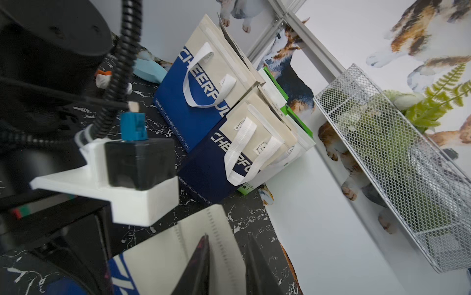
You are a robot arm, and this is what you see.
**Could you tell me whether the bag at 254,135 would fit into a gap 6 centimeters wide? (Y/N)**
N.

